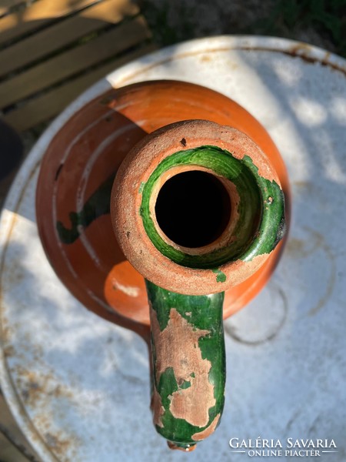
How wide is the jar mouth opening at (221, 215) from the gripper's point of view? -> 8.2 centimetres
Planning a pinch grasp: is the jar handle narrower than the 2.4 centimetres finger gap? (Y/N) -> N
Kindly provide the distance between the jar handle at (186, 364) and the jar mouth opening at (221, 215). -> 11.1 centimetres
What's your best estimate of how long the orange glazed pottery is? -> 27.0 centimetres
